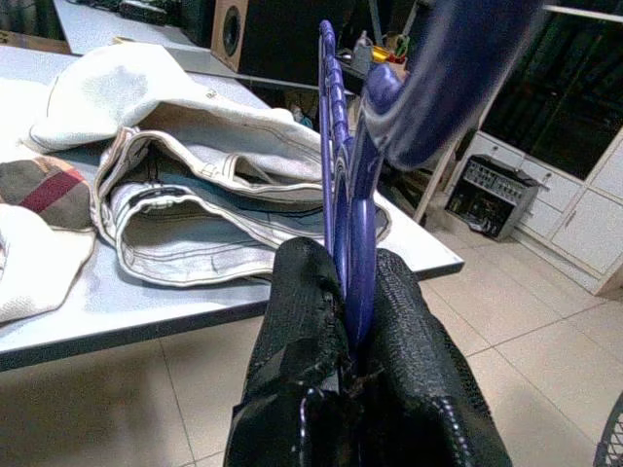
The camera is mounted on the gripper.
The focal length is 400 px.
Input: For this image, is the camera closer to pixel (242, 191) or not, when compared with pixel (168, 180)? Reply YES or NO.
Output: YES.
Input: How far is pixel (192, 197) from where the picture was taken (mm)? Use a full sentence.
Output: The range from the camera to pixel (192, 197) is 277 millimeters.
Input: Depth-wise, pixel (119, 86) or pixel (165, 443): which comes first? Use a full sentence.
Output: Between pixel (165, 443) and pixel (119, 86), the nearer to the camera turns out to be pixel (119, 86).
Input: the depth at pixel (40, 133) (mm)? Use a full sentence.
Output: Pixel (40, 133) has a depth from the camera of 395 millimeters.
